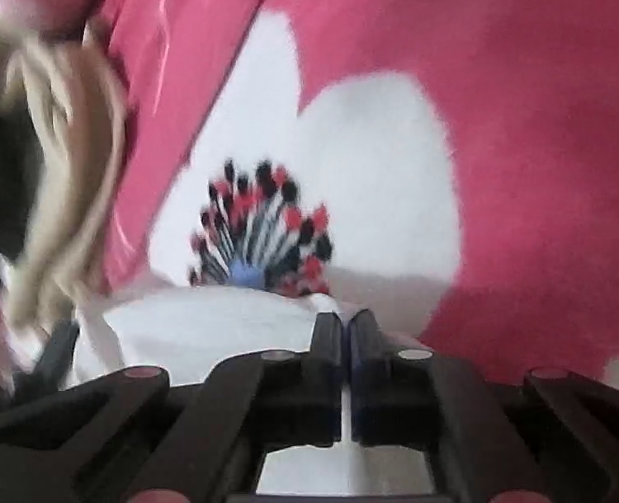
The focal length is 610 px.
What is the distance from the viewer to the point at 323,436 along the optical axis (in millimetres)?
95

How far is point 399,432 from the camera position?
95 millimetres

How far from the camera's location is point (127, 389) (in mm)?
86

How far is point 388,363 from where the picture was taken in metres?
0.103

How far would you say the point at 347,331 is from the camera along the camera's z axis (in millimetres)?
126

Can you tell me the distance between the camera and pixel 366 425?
9.5cm
